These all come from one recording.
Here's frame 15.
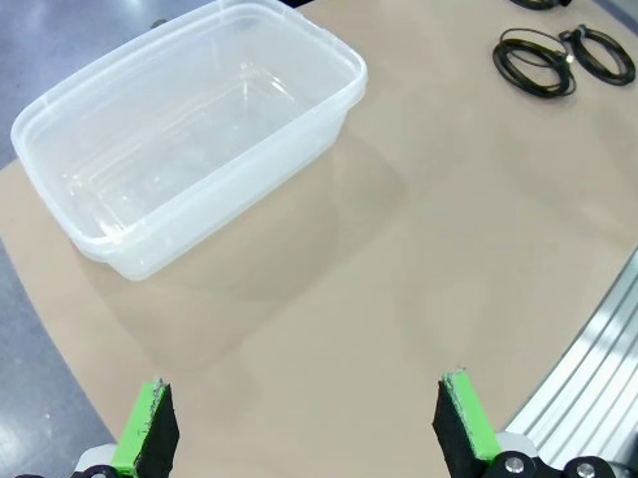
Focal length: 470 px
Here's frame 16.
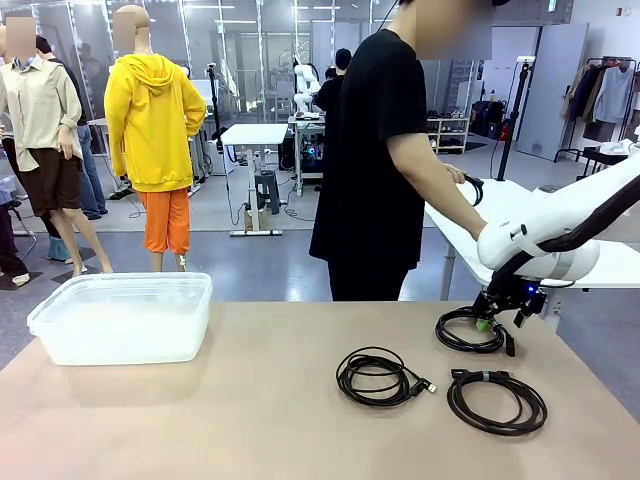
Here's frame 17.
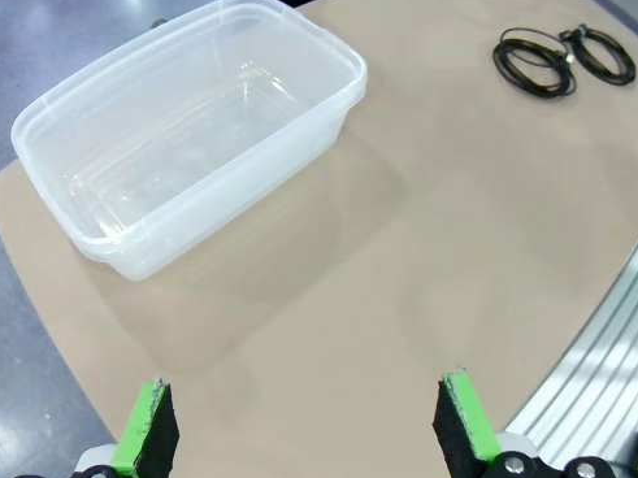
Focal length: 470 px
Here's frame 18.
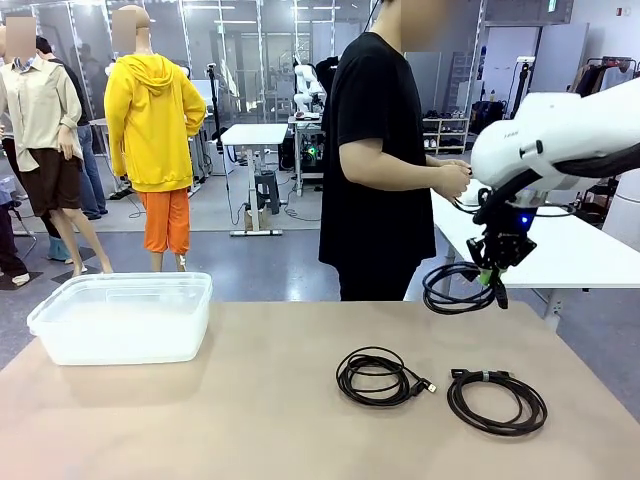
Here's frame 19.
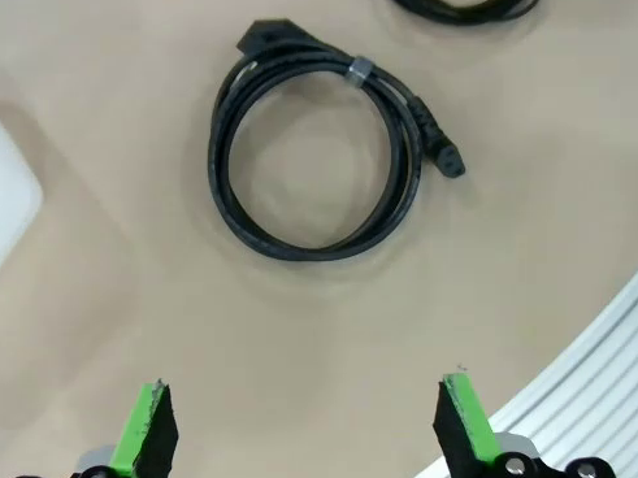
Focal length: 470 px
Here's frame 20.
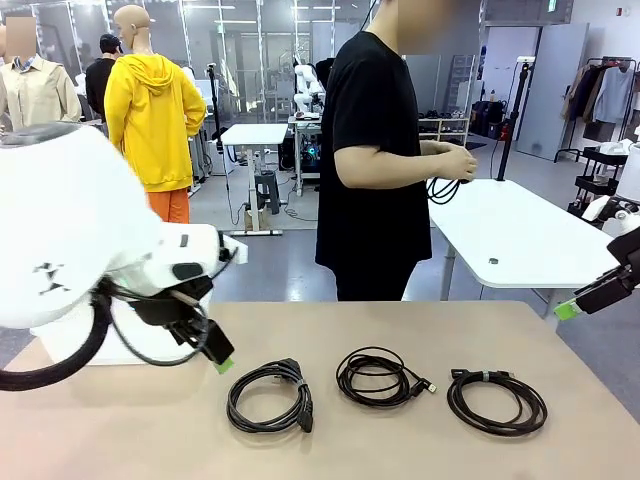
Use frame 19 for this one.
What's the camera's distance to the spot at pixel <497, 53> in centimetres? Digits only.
33.7

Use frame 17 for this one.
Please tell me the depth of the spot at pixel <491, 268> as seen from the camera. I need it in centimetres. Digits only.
49.7

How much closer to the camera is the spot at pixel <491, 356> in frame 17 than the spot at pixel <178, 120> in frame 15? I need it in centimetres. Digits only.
8.6

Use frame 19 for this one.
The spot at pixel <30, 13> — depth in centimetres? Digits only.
34.4

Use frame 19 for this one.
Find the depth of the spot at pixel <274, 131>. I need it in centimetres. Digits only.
33.7

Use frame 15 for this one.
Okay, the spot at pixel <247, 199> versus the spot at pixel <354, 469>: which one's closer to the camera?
spot at pixel <354, 469>

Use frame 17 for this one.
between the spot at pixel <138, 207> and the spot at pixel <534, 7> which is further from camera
spot at pixel <534, 7>

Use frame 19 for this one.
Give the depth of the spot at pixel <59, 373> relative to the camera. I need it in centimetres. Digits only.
33.3

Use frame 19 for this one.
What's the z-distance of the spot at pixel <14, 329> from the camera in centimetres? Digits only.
33.4

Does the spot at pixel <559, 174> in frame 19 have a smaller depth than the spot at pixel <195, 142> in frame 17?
yes

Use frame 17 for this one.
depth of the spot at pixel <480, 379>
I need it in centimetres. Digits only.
43.7

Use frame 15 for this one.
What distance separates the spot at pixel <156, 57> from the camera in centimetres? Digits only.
47.9

